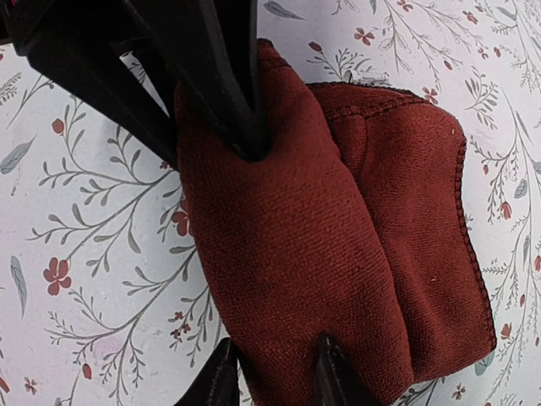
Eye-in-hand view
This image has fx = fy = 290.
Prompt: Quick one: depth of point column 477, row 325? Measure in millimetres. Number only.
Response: 99

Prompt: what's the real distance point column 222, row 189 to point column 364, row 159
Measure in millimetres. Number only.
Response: 62

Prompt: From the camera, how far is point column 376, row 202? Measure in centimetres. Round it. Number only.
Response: 11

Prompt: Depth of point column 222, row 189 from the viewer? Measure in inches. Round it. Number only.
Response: 3

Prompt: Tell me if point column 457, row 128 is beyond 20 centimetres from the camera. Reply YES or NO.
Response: NO

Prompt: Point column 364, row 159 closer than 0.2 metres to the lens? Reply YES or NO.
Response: YES

